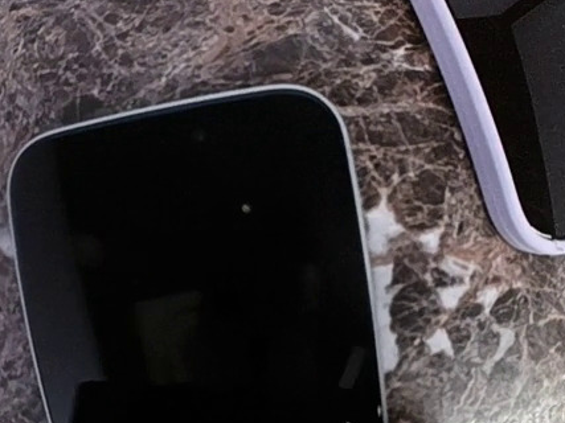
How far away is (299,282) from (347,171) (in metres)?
0.023

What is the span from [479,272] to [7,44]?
128 millimetres

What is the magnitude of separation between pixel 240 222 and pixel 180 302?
0.062ft

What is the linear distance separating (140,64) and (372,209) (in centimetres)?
6.1

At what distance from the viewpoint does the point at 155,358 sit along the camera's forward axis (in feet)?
0.273

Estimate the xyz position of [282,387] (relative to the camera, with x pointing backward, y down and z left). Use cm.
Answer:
(-8.4, 3.4, 0.0)

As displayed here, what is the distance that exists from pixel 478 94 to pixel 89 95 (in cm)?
8.6

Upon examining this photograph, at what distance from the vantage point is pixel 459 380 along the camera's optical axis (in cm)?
9.5

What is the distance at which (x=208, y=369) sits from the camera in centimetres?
8.4

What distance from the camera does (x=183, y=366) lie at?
8.3cm

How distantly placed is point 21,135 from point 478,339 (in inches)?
4.59

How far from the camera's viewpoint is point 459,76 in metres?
0.091

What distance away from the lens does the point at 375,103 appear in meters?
0.099

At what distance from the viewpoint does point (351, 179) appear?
85mm

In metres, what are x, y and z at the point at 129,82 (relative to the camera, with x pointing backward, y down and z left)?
(-0.096, -0.030, 0.034)

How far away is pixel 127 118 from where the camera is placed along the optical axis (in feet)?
0.279

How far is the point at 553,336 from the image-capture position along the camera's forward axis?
97 mm

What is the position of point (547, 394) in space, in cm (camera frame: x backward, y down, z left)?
(-9.6, 4.5, -6.9)
